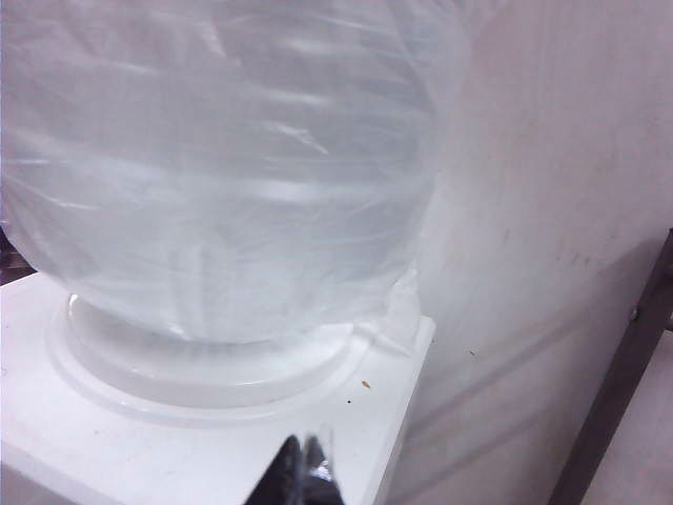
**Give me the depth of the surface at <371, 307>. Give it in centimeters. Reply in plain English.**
The estimated depth of the surface at <371, 307> from the camera is 28.1 centimeters.

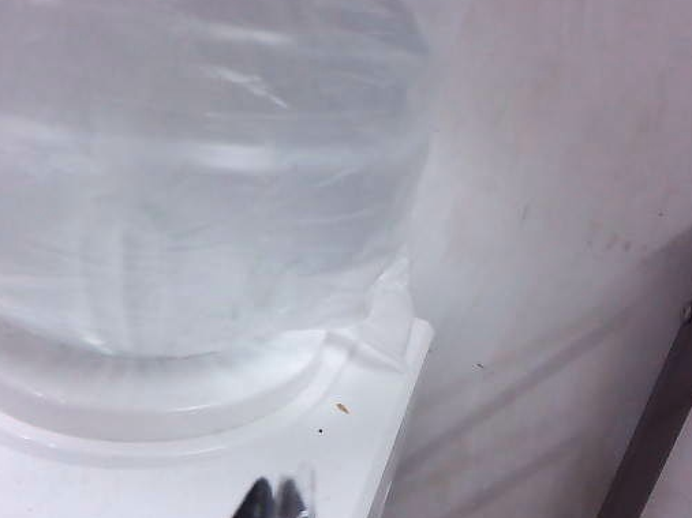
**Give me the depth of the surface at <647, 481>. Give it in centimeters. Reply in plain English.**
The estimated depth of the surface at <647, 481> from the camera is 42.5 centimeters.

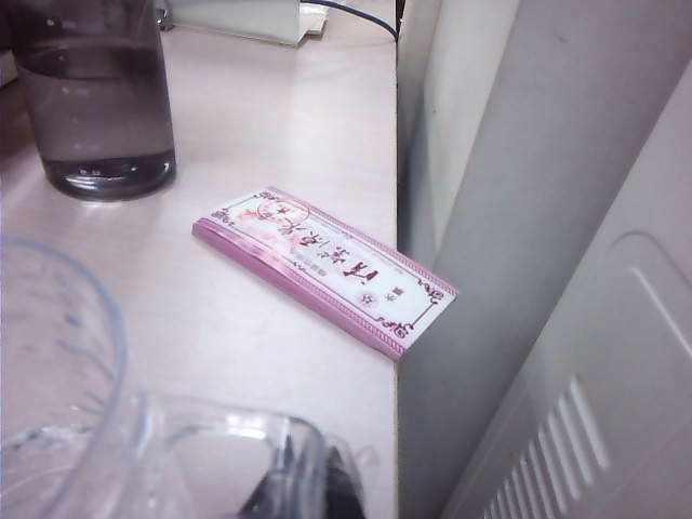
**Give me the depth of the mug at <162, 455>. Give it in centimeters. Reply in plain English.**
The estimated depth of the mug at <162, 455> from the camera is 16.1 centimeters.

